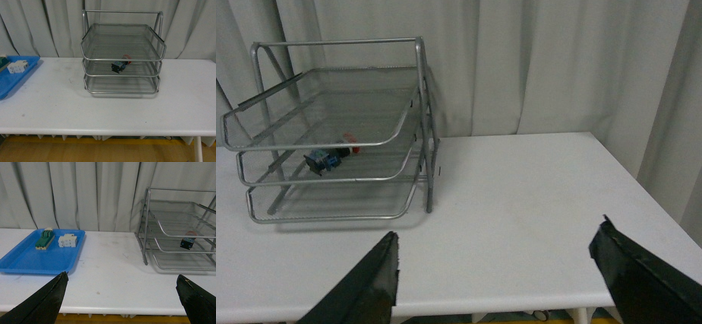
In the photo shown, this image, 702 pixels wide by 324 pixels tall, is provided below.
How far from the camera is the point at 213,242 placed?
52.5cm

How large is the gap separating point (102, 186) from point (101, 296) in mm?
465

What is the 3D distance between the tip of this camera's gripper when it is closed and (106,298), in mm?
317

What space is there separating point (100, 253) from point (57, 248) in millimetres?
197

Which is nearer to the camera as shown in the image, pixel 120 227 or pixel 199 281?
pixel 199 281

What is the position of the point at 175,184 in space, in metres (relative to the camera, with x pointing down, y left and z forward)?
(-0.272, -0.303, 0.600)

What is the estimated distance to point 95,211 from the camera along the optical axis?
2.242 ft

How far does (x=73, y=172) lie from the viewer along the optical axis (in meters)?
0.58

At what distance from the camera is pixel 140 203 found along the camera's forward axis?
65.3 centimetres

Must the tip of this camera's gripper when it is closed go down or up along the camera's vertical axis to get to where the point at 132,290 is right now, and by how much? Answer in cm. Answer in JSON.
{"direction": "down", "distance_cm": 11.9}

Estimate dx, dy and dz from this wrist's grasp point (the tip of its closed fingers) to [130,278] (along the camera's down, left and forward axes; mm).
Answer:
(92, -69, 359)

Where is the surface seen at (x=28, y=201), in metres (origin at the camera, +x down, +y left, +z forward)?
(-0.217, 0.398, 0.670)

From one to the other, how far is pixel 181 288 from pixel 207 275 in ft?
1.67

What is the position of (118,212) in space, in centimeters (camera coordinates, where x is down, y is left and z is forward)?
(-16.2, -5.4, 67.8)

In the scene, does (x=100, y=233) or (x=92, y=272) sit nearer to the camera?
(x=92, y=272)

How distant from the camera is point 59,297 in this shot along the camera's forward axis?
0.282 feet

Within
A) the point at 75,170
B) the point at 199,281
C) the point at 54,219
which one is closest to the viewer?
the point at 199,281

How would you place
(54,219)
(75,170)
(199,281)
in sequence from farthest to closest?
(54,219) → (75,170) → (199,281)

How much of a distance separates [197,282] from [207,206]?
0.40 meters

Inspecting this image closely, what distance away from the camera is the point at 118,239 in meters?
0.70

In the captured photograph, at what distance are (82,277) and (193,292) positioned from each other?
0.41m

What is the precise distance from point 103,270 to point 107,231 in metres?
0.32

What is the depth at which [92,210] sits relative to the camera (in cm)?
67.9

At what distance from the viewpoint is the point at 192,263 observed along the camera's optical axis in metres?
0.54

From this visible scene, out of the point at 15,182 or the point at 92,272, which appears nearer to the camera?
the point at 92,272

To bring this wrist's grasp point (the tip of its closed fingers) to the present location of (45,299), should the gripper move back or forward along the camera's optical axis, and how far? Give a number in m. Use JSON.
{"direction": "back", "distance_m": 0.030}

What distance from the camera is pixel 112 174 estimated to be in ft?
1.92
